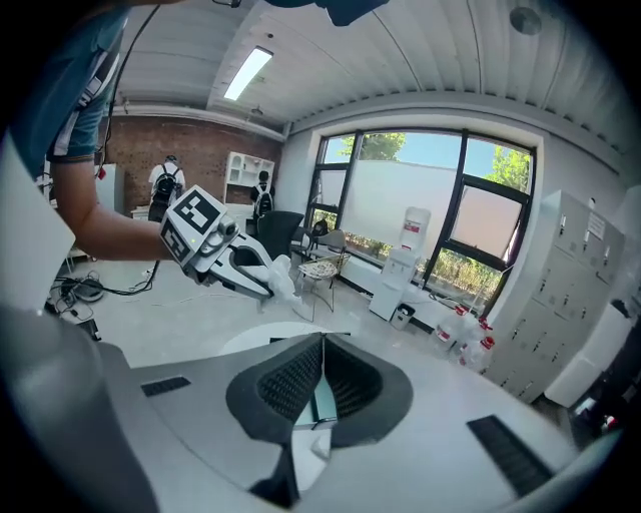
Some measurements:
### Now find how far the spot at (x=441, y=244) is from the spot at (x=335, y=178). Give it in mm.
About 2496 millimetres.

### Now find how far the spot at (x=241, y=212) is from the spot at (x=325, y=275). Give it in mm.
About 2740 millimetres.

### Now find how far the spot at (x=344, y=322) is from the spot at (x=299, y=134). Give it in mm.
About 4234 millimetres.

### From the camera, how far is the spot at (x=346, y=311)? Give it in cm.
About 197.9 centimetres.

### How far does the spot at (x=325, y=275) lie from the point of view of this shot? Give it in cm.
About 166.8 centimetres.

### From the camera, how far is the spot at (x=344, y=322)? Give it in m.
About 1.770 metres.

